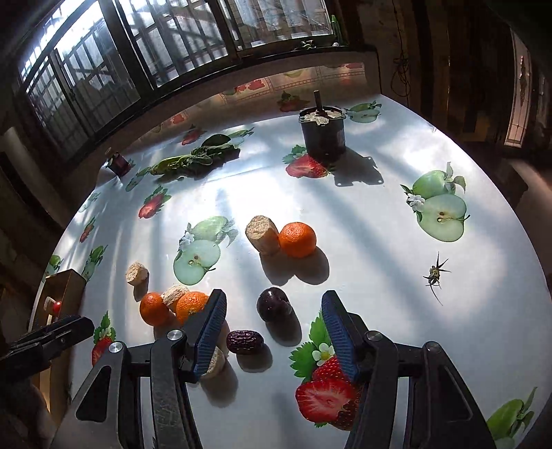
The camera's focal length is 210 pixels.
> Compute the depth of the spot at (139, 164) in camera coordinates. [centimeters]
51 cm
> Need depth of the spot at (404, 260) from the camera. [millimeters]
156 mm
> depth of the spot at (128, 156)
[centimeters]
57 cm
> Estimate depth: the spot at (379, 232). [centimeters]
18 cm
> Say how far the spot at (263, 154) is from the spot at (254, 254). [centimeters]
18 cm
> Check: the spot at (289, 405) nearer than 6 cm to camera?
No
